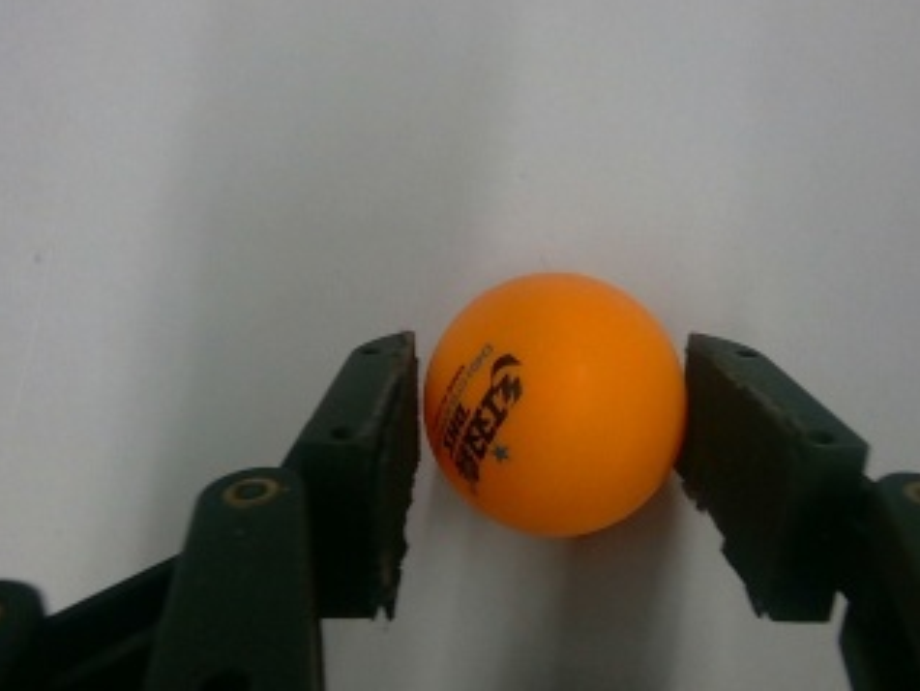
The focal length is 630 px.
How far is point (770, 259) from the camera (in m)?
0.123
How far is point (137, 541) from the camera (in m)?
0.131
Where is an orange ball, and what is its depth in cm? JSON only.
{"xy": [552, 387], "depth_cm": 7.5}
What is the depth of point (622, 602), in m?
0.119
